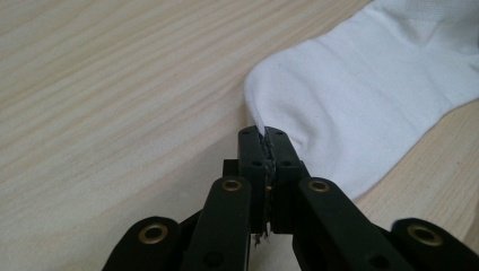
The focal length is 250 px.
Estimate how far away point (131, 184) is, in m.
0.104
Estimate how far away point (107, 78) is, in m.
0.123
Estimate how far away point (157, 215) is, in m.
0.101
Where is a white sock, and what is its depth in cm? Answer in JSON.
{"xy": [355, 90], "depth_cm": 12.7}
